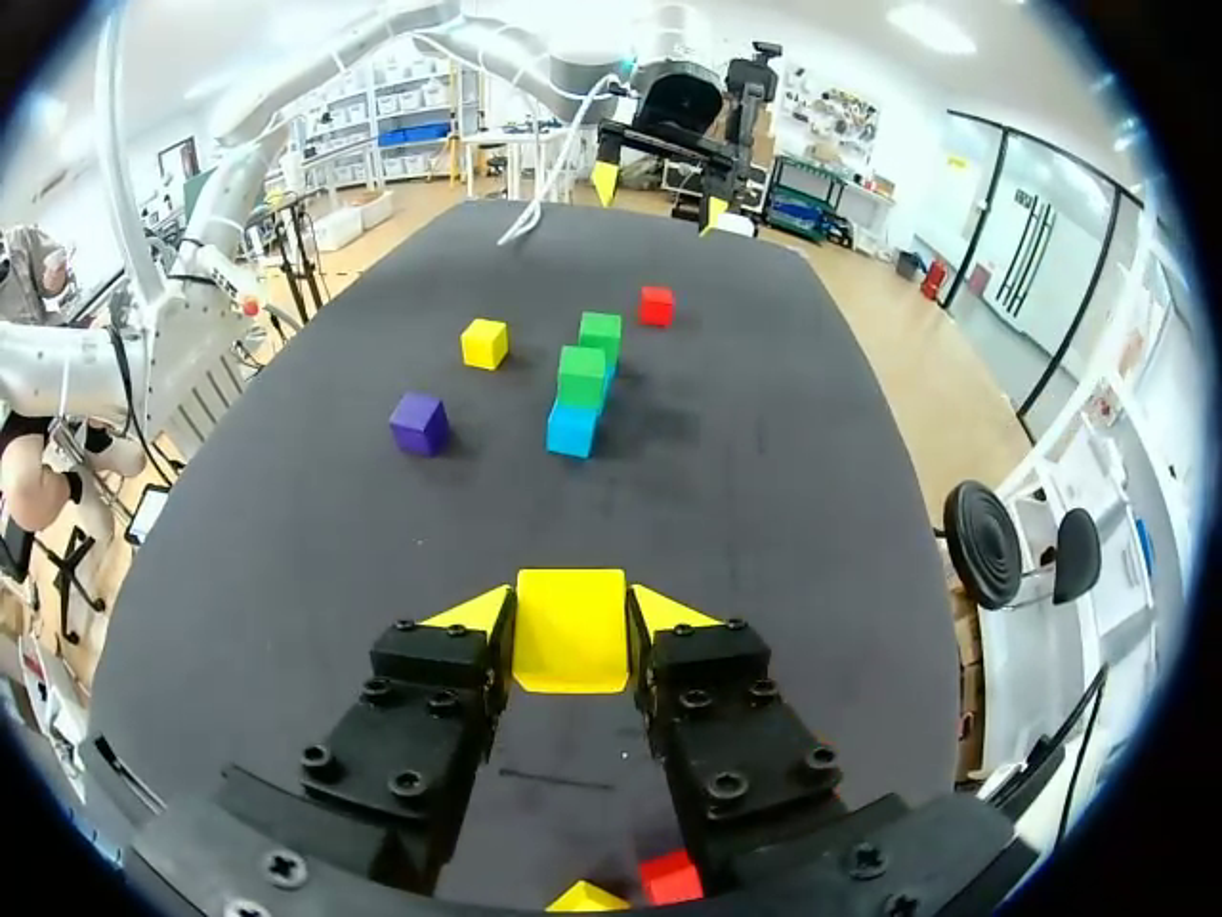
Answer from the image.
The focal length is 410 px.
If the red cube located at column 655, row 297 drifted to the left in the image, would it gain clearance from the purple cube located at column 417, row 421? no
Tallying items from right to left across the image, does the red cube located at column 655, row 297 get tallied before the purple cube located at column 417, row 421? yes
